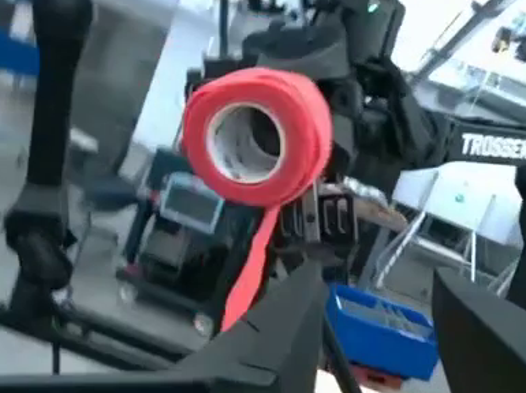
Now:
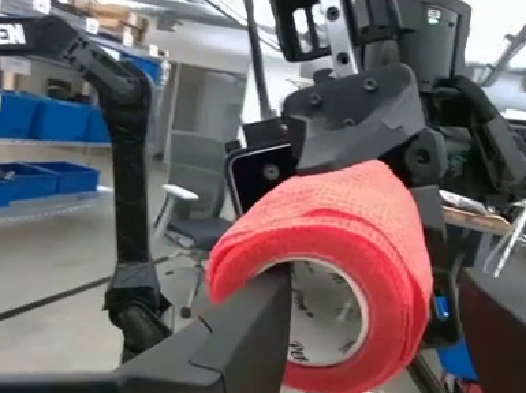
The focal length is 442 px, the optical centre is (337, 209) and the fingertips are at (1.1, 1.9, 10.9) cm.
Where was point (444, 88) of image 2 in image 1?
[374, 64]
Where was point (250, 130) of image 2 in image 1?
[209, 64]
